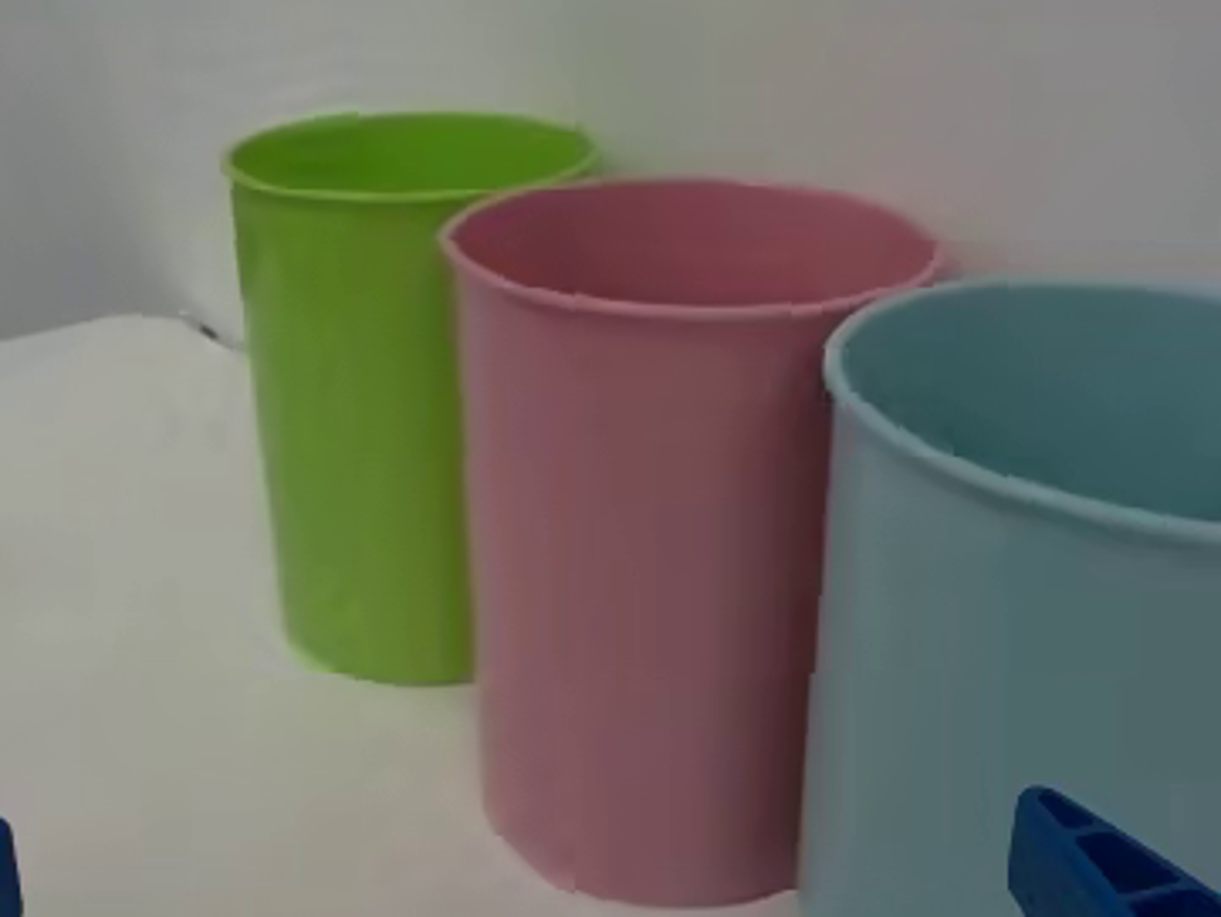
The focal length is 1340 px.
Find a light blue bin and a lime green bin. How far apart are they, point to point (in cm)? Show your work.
Light blue bin: at (1029, 661), depth ~ 28.2 cm
Lime green bin: at (370, 394), depth ~ 53.2 cm
Difference in the image plane ~ 18.0 cm
Depth difference = 53.2 - 28.2 = 25.0 cm
Total distance = sqrt(difference in the image plane**2 + depth difference**2) = sqrt(18.0**2 + 25.0**2) = 30.8 cm
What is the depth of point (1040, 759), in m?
0.290
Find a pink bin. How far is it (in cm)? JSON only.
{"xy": [657, 526], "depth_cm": 39.8}
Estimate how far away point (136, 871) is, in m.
0.485
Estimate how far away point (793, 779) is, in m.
0.449
